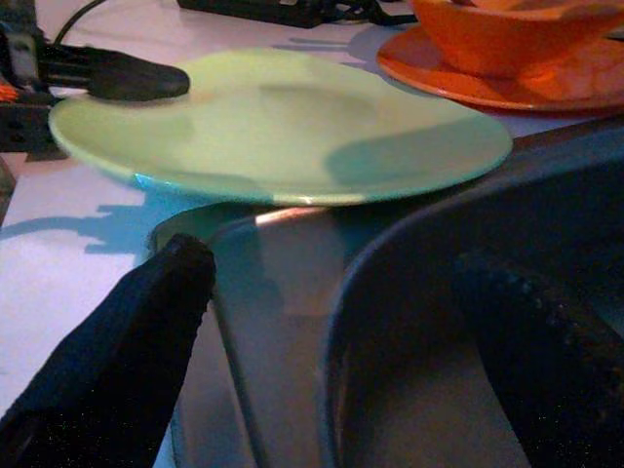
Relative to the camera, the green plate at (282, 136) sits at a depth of two hundred twenty-six millimetres.
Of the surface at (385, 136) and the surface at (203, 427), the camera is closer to the surface at (203, 427).
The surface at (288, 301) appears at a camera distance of one hundred forty-six millimetres.
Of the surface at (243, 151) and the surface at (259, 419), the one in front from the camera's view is the surface at (259, 419).
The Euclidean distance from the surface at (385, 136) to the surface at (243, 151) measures eighty-three millimetres.
